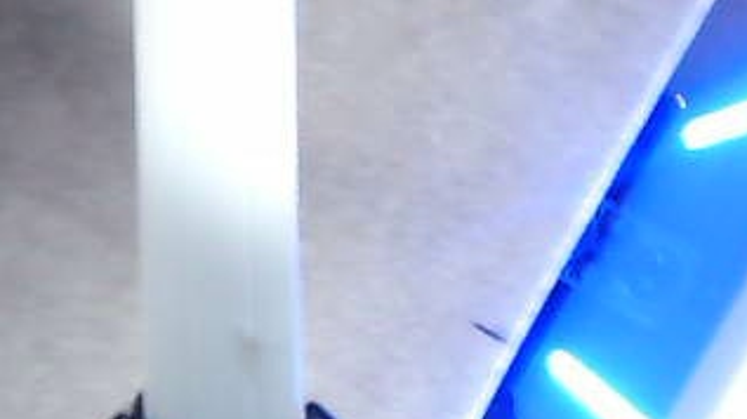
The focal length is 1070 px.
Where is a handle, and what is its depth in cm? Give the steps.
Pixel: (217, 130)
Edge pixels: (140, 224), (295, 222)
Span in the image = √((295 - 140)² + (224 - 222)²) = 155 px
Actual span ≈ 1.7 cm
Distance = focal length · actual span / span in the image = 1070 · 1.7 / 155 = 11.7 cm
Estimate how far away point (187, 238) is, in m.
0.115
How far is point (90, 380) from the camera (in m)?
0.260
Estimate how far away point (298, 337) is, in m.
0.118
